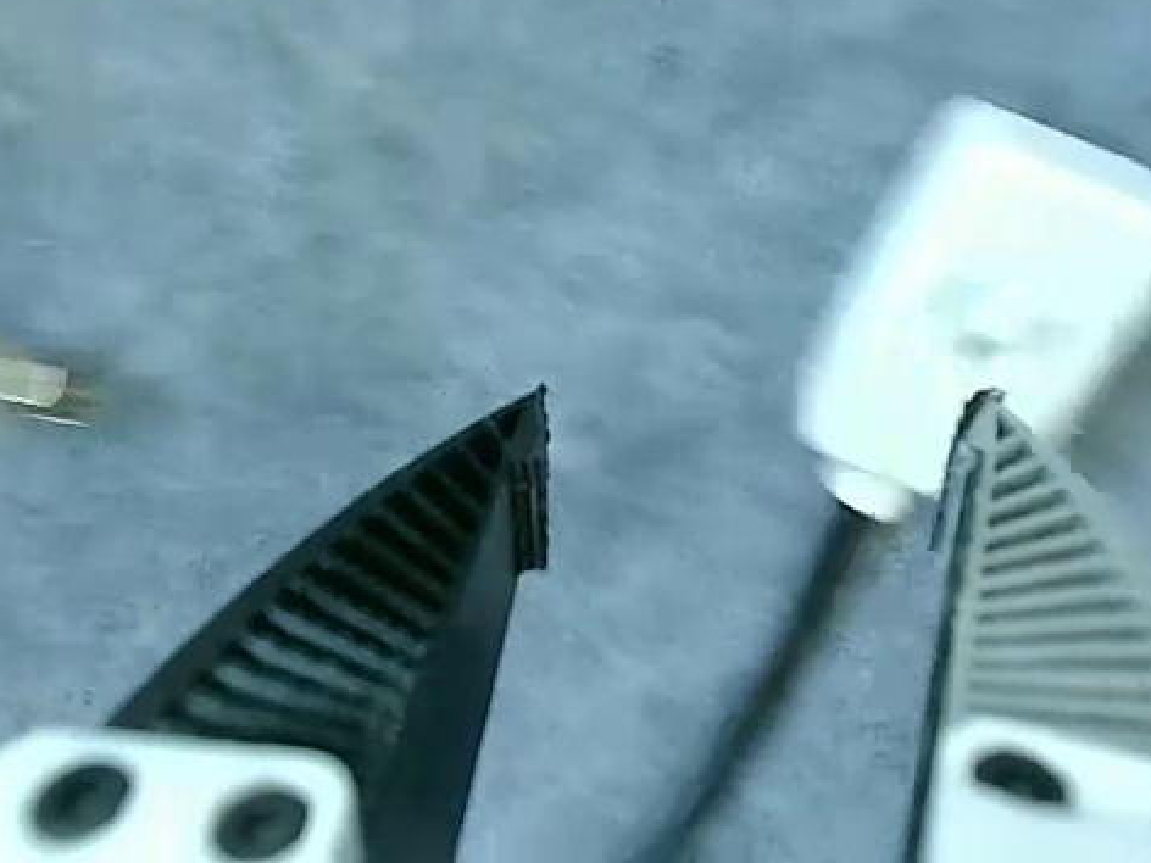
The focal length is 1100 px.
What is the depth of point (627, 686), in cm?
18.5
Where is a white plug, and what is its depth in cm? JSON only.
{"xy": [1027, 252], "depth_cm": 13.3}
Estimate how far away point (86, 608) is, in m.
0.200
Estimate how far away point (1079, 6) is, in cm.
14.0
